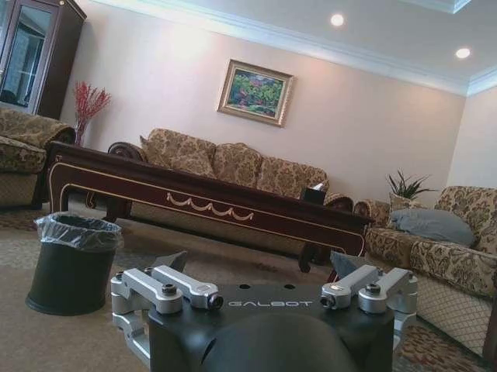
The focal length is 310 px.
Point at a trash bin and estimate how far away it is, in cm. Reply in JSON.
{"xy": [73, 263], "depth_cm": 88.4}
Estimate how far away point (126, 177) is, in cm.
153.9
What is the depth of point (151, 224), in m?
2.707
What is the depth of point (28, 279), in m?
1.063
